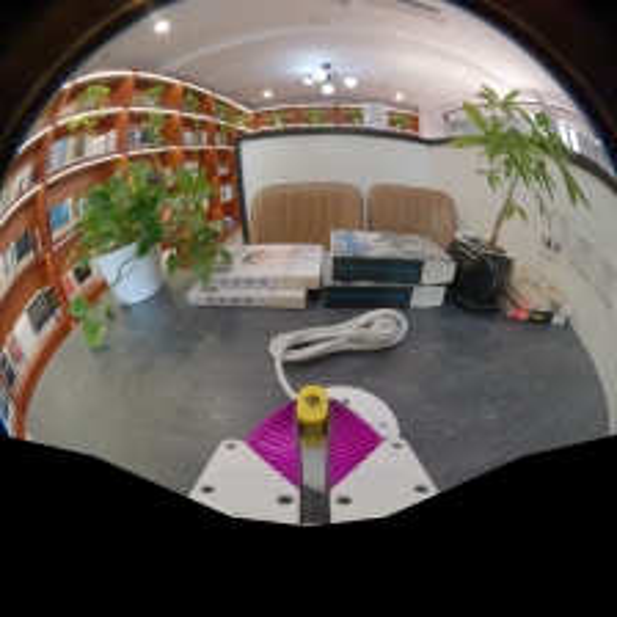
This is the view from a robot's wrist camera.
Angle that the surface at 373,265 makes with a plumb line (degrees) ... 6 deg
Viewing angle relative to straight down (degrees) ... 55 deg
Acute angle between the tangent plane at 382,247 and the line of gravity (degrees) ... 90 deg
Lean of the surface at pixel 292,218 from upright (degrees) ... 14 deg
